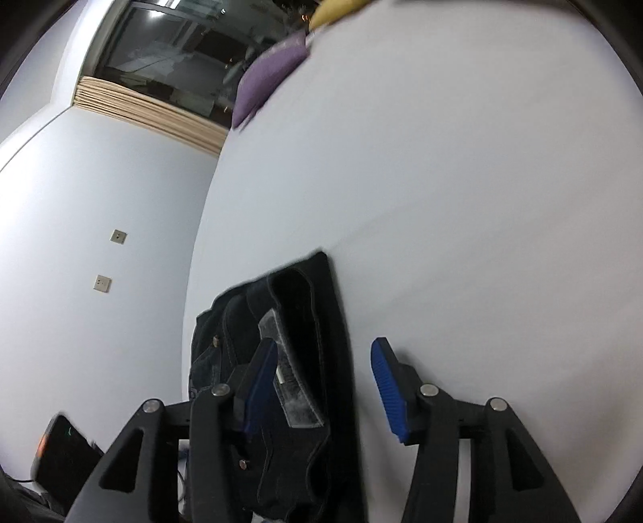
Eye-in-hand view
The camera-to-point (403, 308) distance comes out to 14.5 centimeters.
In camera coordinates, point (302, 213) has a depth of 26.6 centimeters.
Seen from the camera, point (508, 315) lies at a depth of 9.6 centimeters.
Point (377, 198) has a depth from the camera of 18.9 centimeters.
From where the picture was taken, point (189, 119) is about 170.9 centimeters away.
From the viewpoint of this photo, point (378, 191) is 19.1 centimeters away.
